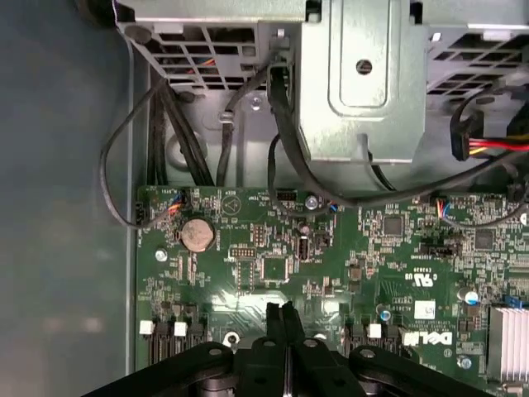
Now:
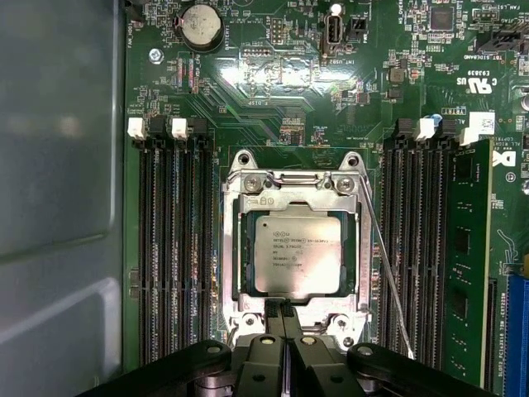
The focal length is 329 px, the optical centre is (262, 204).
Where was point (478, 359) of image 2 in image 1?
out of view
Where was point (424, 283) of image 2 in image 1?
out of view
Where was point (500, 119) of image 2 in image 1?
[439, 307]
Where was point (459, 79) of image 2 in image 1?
[406, 275]
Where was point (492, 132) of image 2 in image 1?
[433, 317]
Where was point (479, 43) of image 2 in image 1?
[423, 246]
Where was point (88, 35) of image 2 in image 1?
[109, 267]
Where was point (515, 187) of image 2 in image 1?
[451, 361]
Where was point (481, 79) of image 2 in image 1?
[424, 275]
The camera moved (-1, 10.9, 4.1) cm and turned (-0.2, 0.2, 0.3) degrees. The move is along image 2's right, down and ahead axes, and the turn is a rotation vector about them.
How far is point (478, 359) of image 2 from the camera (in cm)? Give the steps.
Same point in image 1: out of view, so can't triangulate
Estimated depth ≈ 14.3 cm
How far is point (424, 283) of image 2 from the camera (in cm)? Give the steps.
Same point in image 1: out of view, so can't triangulate
Estimated depth ≈ 17.0 cm
